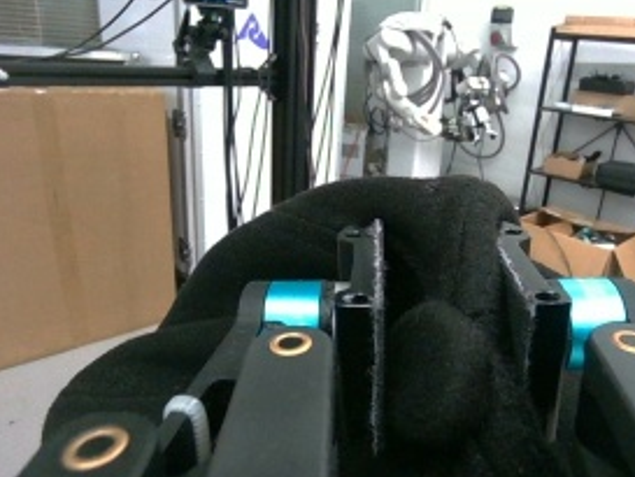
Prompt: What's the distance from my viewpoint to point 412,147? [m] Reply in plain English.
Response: The depth is 2.84 meters.

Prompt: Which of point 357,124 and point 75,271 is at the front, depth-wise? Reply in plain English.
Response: Point 75,271 is closer.

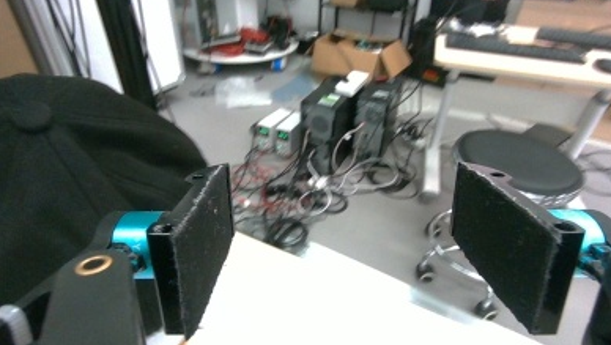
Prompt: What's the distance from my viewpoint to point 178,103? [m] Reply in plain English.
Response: The depth is 2.23 meters.

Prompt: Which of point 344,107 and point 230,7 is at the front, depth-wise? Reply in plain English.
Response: Point 344,107 is closer.

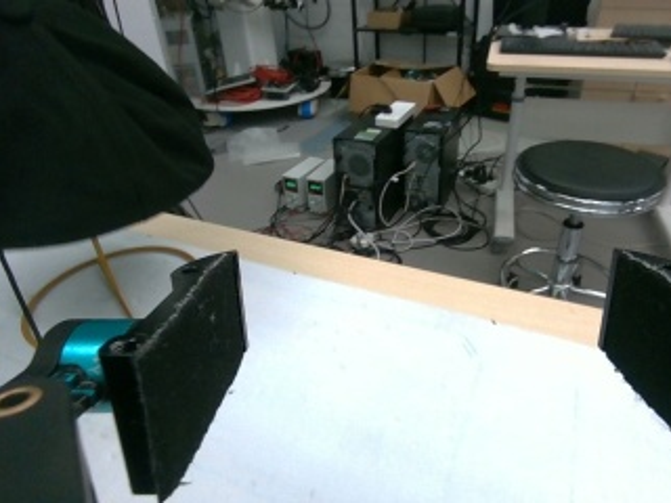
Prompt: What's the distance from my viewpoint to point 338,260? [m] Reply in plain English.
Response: The depth is 0.49 meters.

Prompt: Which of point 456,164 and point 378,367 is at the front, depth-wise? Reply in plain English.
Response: Point 378,367 is closer.

